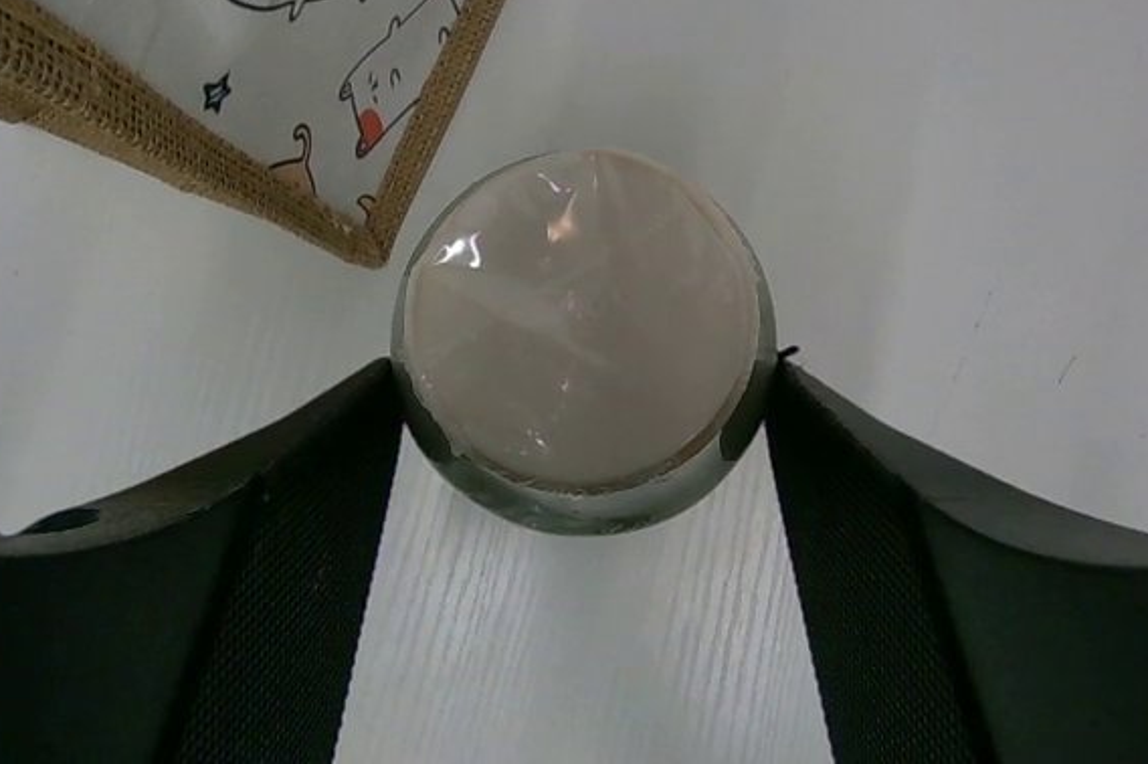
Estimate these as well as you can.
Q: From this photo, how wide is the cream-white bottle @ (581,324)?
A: ~2.5 inches
